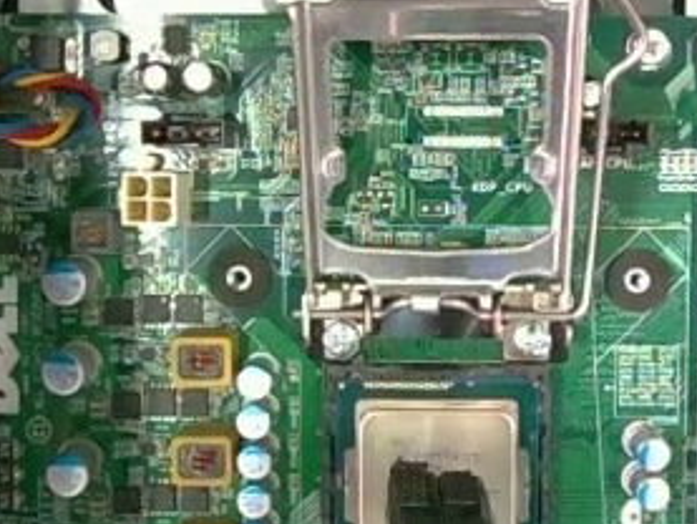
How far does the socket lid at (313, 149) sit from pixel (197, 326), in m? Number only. 0.043
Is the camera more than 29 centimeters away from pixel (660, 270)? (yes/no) No.
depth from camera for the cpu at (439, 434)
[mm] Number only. 185
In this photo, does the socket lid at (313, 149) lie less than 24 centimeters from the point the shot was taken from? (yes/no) Yes.
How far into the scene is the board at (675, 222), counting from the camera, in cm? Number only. 18.5
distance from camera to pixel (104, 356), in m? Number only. 0.194
